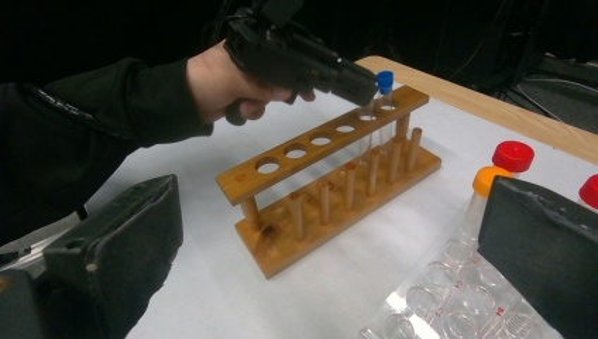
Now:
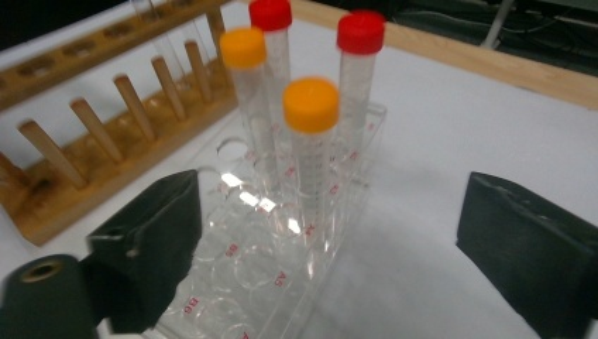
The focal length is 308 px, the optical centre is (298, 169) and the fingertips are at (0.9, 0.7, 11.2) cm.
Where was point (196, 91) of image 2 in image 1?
[384, 170]
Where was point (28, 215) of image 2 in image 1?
[265, 254]
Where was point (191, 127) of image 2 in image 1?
[377, 202]
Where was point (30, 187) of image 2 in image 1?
[261, 230]
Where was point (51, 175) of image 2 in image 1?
[275, 224]
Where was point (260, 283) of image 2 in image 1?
out of view
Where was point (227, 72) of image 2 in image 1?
[410, 160]
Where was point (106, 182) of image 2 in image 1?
[315, 239]
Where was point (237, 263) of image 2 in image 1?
out of view
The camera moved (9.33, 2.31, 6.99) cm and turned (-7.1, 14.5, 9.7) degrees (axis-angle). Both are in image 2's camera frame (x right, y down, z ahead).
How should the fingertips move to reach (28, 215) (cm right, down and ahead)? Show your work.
Same point in image 1: (265, 254)
Lens distortion: small
Without the rotation = (265, 254) rotated by (7.1, -14.5, -9.7) degrees = (197, 229)
Shift in x = 197 - 28 = 169 px
Pixels from centre = 197 - 298 = -101 px
Depth = (focal length * move right - pixels from centre * move ahead) / shift = (308 * 9.33 - (-101) * 6.99) / 169 = (2873.64 - (-705.99)) / 169 = 3579.63 / 169 = 21.2 cm
Right of the camera ~ -18.8 cm
Down from the camera ~ 3.2 cm
From the fingertips = (right, down, depth) - fingertips = (-18.8, 3.2, 21.2) - (0.9, 0.7, 11.2) = (-19.7, 2.5, 10.0) cm
Between the fingers? no
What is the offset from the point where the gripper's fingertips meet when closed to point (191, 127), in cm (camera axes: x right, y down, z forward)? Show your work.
Same point in image 1: (377, 202)
Lens distortion: small
Without the rotation = (377, 202) rotated by (7.1, -14.5, -9.7) degrees = (299, 156)
Shift in x = 299 - 191 = 108 px
Pixels from centre = 299 - 298 = 1 px
Depth = (focal length * move right - pixels from centre * move ahead) / shift = (308 * 9.33 - 1 * 6.99) / 108 = (2873.64 - 6.99) / 108 = 2866.65 / 108 = 26.5 cm
Right of the camera = (x - centre x) * depth / focal length = (191 - 298) * 26.5 / 308 = -9.2 cm
Down from the camera = (y - centre y) * depth / focal length = (127 - 169) * 26.5 / 308 = -3.6 cm
From the fingertips = (right, down, depth) - fingertips = (-9.2, -3.6, 26.5) - (0.9, 0.7, 11.2) = (-10.1, -4.3, 15.3) cm
Between the fingers? no
